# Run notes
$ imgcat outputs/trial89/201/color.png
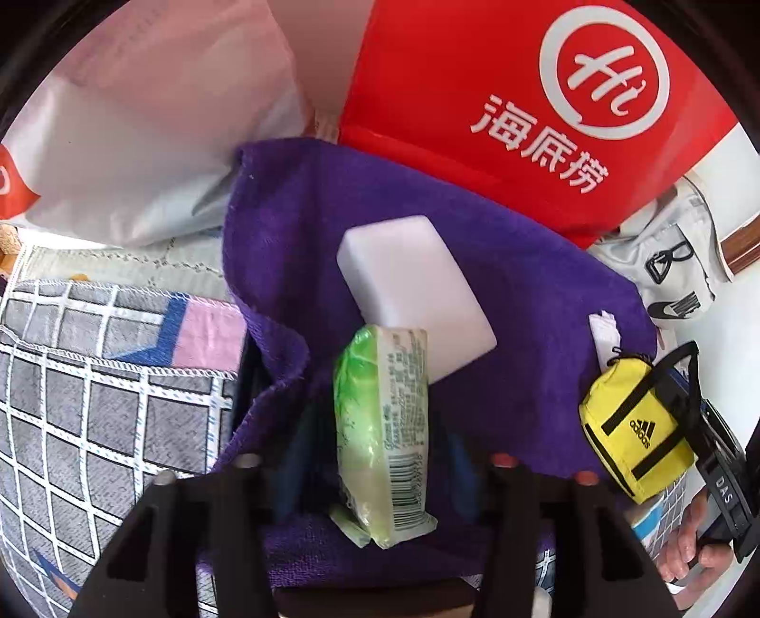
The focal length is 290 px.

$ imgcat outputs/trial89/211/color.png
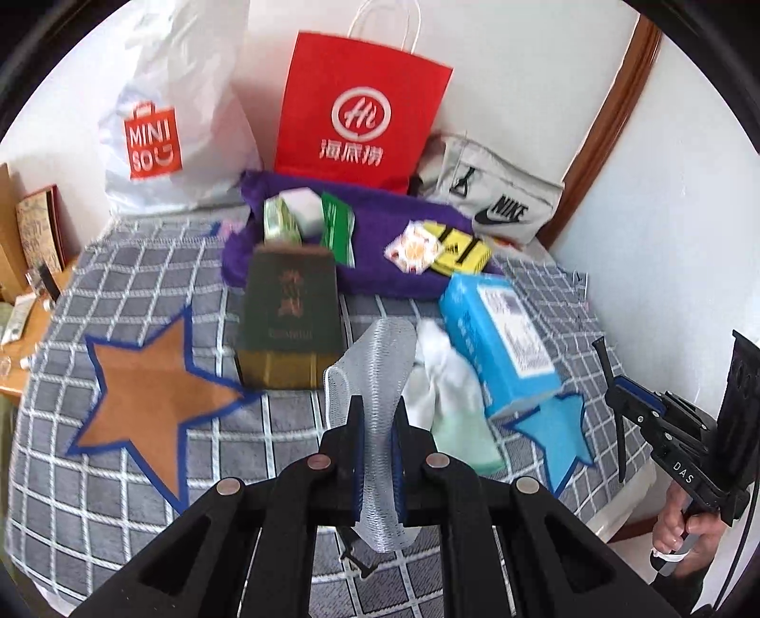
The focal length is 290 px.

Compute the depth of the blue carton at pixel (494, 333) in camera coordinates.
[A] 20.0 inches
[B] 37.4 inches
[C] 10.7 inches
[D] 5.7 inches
[C]
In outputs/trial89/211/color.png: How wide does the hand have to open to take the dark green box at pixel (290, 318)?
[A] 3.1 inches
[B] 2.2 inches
[A]
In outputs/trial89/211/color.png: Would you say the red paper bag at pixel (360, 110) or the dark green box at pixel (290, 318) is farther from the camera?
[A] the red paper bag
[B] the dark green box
[A]
